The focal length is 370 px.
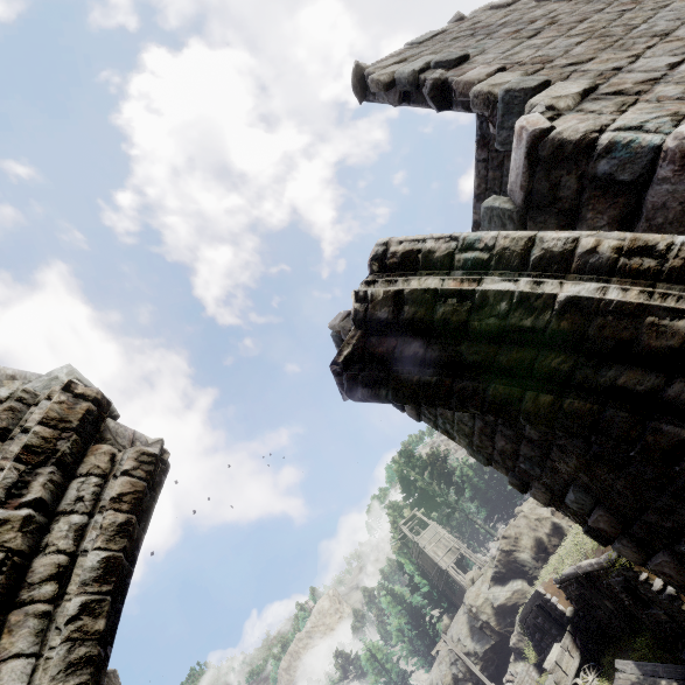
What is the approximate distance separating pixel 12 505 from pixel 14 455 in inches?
8.7

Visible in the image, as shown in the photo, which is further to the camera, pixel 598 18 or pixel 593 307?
pixel 598 18

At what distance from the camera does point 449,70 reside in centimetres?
504

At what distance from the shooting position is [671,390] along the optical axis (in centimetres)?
153

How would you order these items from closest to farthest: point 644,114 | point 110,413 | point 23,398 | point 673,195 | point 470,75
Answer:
1. point 23,398
2. point 110,413
3. point 673,195
4. point 644,114
5. point 470,75

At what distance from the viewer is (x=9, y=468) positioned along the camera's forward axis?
1635mm

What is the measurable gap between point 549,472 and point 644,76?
16.7ft

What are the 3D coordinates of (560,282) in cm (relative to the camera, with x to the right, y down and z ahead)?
(99, -27, 171)

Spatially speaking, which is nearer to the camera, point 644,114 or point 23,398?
point 23,398

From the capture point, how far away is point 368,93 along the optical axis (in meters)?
6.36

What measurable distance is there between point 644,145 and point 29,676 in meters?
4.43

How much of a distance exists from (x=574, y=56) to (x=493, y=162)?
18.1ft

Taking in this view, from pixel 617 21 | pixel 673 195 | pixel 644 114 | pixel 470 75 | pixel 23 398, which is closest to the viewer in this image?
pixel 23 398

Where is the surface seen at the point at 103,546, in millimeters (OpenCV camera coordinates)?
(-1129, 967, 1718)

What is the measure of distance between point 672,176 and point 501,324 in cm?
200

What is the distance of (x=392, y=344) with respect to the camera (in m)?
2.03

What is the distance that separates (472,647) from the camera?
2806cm

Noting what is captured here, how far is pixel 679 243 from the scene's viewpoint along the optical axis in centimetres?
158

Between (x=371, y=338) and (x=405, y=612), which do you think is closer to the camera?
(x=371, y=338)

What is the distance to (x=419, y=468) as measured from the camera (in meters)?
47.3

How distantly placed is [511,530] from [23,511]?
32461mm

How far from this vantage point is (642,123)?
2833mm

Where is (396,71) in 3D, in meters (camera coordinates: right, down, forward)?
(0.76, -3.82, 5.41)
